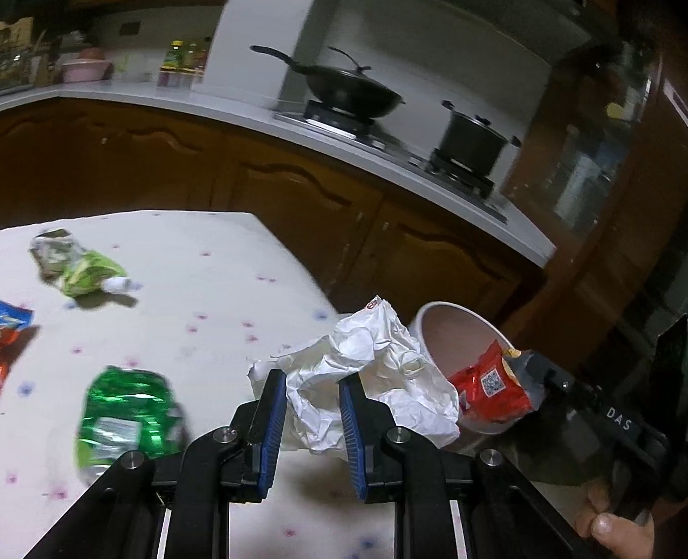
what is distance of the surface at (401, 304) to the camera
1: 629mm
2: 895mm
2
I'd like the distance from the camera to the surface at (72, 232).
1: 195mm
2: 420mm
3: 287mm
3
Ranking the surface at (198, 376) and the surface at (373, 483) by distance from the camera, which comes out farther?
1: the surface at (373, 483)
2: the surface at (198, 376)
2
